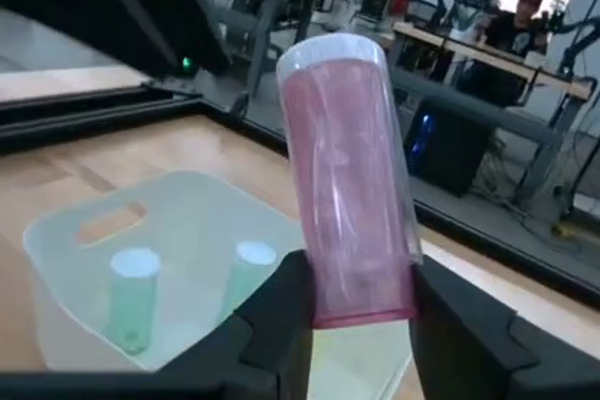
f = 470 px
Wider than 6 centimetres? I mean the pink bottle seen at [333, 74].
No.
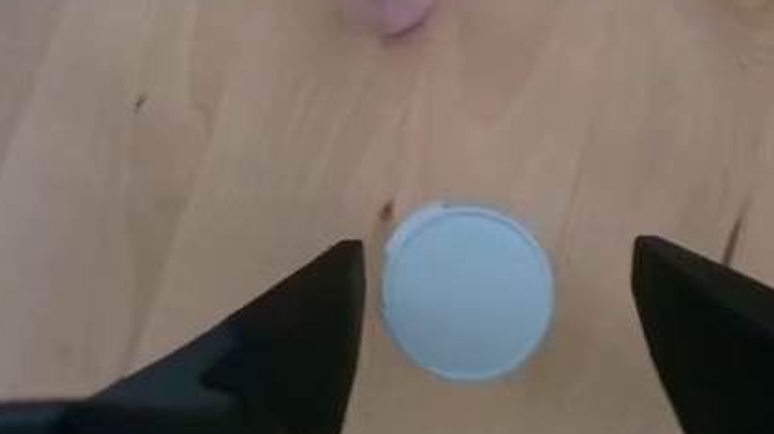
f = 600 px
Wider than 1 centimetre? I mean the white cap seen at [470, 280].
Yes.
